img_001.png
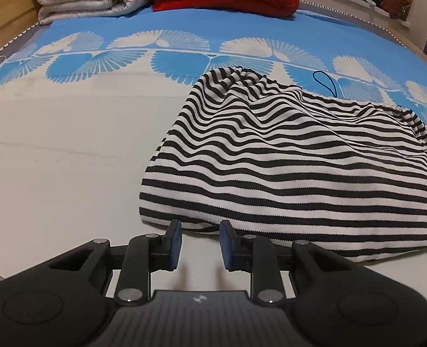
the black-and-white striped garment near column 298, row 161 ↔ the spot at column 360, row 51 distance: 0.752 m
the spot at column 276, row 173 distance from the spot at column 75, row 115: 0.342 m
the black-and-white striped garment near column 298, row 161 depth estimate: 0.242 m
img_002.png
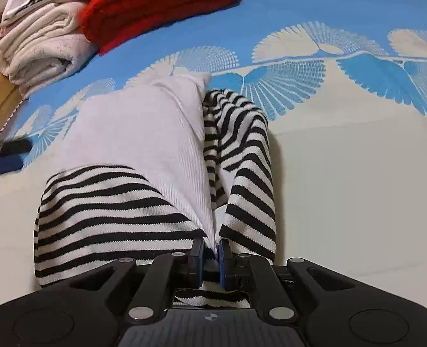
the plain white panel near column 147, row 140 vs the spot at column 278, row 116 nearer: The plain white panel near column 147, row 140
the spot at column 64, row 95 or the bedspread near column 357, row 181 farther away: The spot at column 64, row 95
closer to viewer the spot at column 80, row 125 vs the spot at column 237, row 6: The spot at column 80, row 125
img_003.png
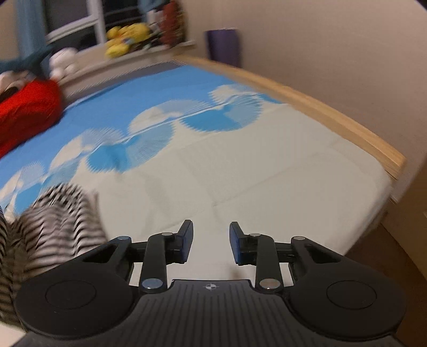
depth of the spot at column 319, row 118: 0.519 m
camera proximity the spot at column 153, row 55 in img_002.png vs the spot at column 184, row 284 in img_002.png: The spot at column 184, row 284 in img_002.png
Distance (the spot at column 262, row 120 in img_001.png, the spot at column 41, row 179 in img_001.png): 0.319 m
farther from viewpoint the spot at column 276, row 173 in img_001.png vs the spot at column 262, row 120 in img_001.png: The spot at column 262, row 120 in img_001.png
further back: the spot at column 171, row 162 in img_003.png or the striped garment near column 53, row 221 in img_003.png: The spot at column 171, row 162 in img_003.png
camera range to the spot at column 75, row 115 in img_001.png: 0.359 m
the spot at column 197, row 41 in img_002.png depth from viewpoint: 0.554 m
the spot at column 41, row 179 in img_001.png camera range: 0.276 m
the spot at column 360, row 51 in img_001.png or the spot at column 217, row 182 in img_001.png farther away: The spot at column 360, row 51 in img_001.png
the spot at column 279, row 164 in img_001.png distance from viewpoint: 0.243 m
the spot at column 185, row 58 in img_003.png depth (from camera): 1.197 m
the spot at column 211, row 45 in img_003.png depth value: 1.148 m
